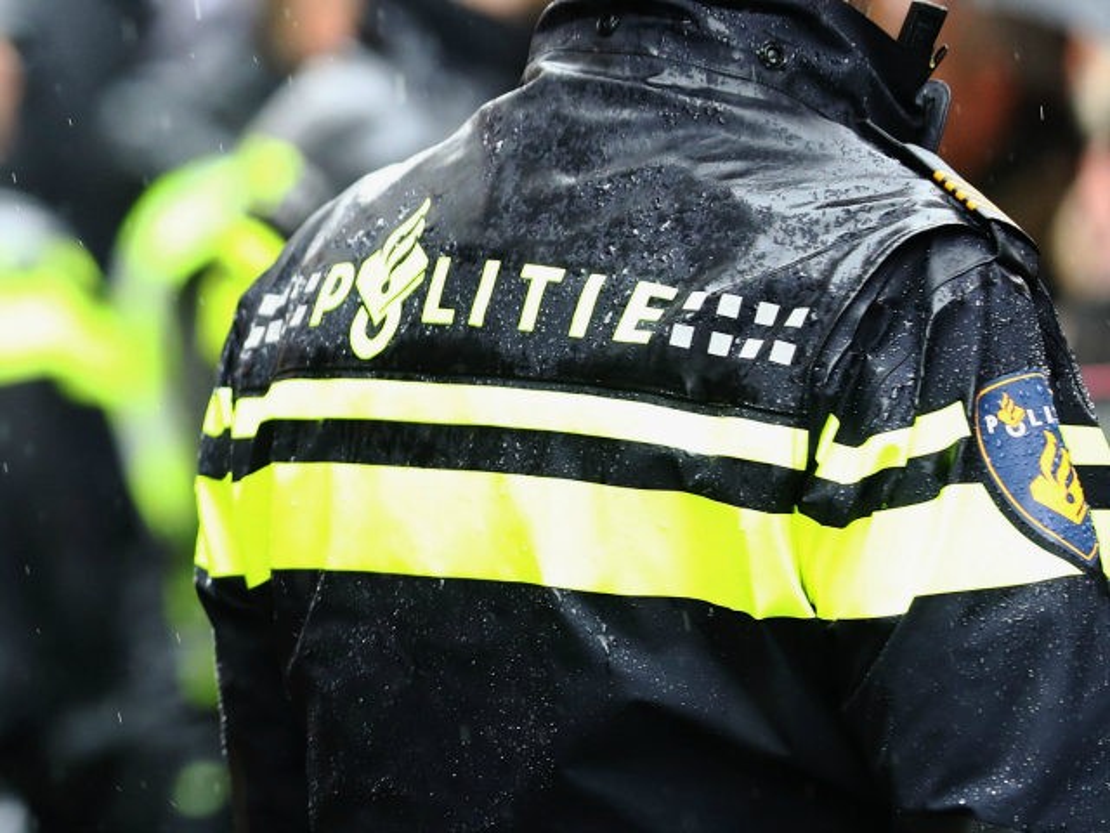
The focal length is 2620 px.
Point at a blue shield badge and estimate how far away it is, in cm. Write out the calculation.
Position in the image: (1034, 460)
Opposite edges: (996, 380), (1084, 563)
Size in the image = sqrt((1084 - 996)^2 + (563 - 380)^2) = 203 px
True size ≈ 12.0 cm
Depth = focal length * true size / size in the image = 2620 * 12.0 / 203 = 154.9 cm
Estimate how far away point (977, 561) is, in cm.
153.6
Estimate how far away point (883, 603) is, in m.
1.54
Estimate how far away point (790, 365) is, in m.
1.58
